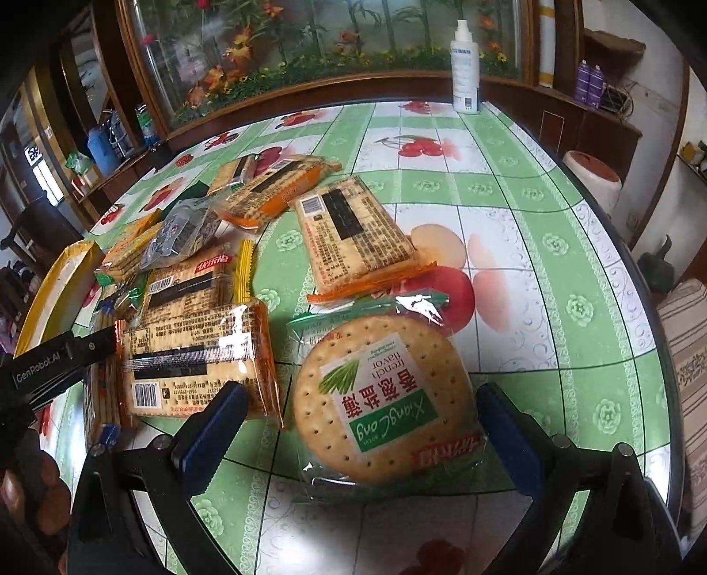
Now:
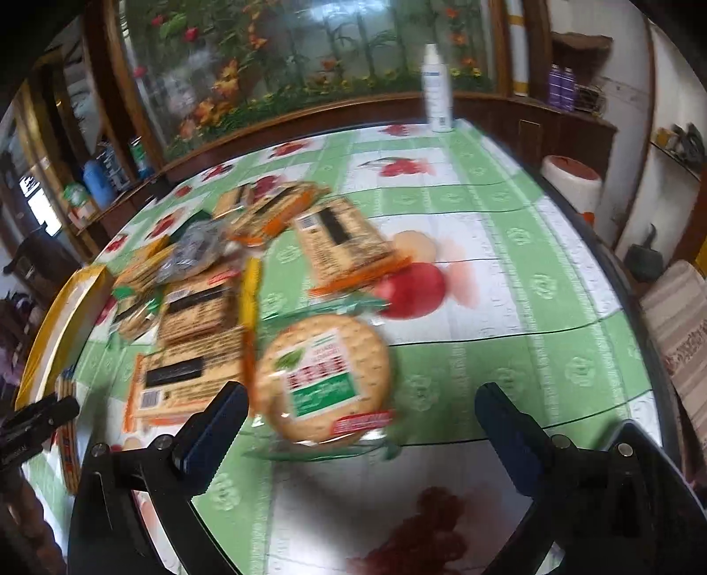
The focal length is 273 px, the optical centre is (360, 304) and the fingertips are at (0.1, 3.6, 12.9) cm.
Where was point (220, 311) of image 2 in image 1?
[209, 304]
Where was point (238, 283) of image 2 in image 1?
[230, 271]
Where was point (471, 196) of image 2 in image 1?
[502, 189]
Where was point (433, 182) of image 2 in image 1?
[459, 169]
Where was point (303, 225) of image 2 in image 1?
[307, 209]
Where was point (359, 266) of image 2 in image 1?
[371, 269]
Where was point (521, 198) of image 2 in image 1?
[558, 199]
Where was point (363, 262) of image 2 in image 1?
[377, 264]
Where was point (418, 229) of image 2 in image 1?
[442, 223]
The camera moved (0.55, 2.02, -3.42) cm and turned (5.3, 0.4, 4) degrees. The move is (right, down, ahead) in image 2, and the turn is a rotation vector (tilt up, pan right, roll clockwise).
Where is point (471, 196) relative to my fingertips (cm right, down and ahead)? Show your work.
Same point in image 1: (502, 189)
Lens distortion: too large to triangulate
Estimated depth ≈ 26.1 cm
Right of the camera ≈ 12.0 cm
Down from the camera ≈ -11.7 cm
Offset = (right, down, depth) − fingertips = (12.0, -11.7, 26.1) − (0.1, 3.6, 12.9) = (11.9, -15.3, 13.2) cm
Between the fingers? no
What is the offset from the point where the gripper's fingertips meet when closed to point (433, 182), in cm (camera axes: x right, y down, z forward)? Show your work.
Same point in image 1: (459, 169)
Lens distortion: too large to triangulate
Estimated depth ≈ 29.0 cm
Right of the camera ≈ 8.6 cm
Down from the camera ≈ -14.3 cm
Offset = (right, down, depth) − fingertips = (8.6, -14.3, 29.0) − (0.1, 3.6, 12.9) = (8.5, -17.9, 16.1) cm
Between the fingers? no
